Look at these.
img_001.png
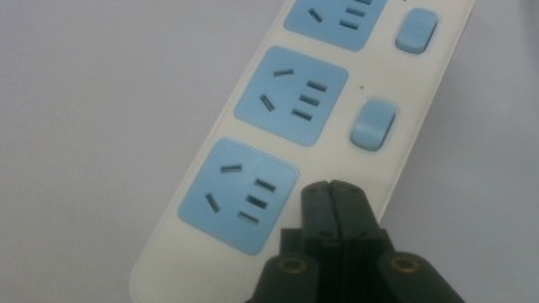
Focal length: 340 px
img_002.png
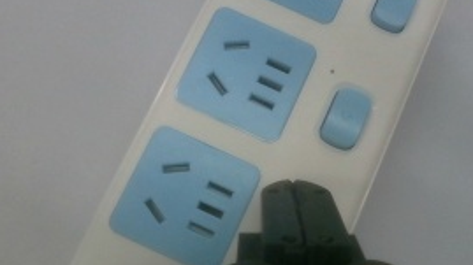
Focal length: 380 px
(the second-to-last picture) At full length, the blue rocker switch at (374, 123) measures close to 1.9 centimetres.
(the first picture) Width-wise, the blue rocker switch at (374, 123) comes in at 1.2 centimetres.
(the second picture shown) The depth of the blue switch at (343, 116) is 10.9 centimetres.
